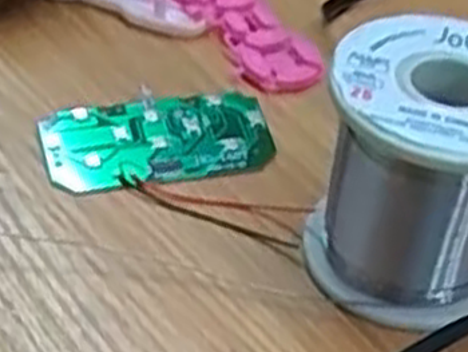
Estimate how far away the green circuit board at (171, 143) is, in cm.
33.2
